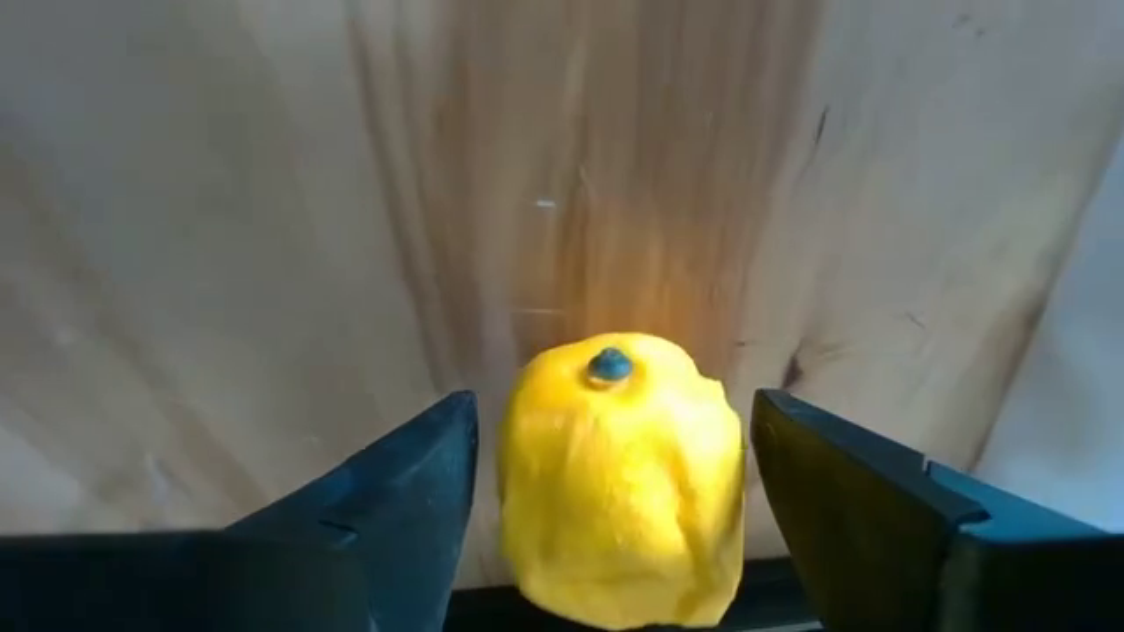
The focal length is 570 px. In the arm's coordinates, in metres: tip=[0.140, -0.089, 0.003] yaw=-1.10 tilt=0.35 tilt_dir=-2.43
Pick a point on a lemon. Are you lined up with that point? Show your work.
Lemon: pixel (622, 446)
Spot straight below the gripper: (627, 414)
Offset right in the image ≈ -0.004 m
Offset up in the image ≈ 0.013 m, ignoring height (the point only appears below the landing spot because of the viewpoint)
Image right, in the arm's axes = (cos(yaw), sin(yaw)) = (cos(-1.10), sin(-1.10)) = (0.454, -0.891)
Image up, in the arm's axes = (-sin(yaw), cos(yaw)) = (0.891, 0.454)
Move = offset right · image right + offset up · image up = -0.004 · (0.454, -0.891) + 0.013 · (0.891, 0.454) = (0.010, 0.009) m
Goal = tip + move = (0.140, -0.089) + (0.010, 0.009) = (0.150, -0.080) m
Distance to move = √(0.010² + 0.009²) = 0.013 m
Lined up (within 0.02 m)? 0.013 < 0.02, so yes
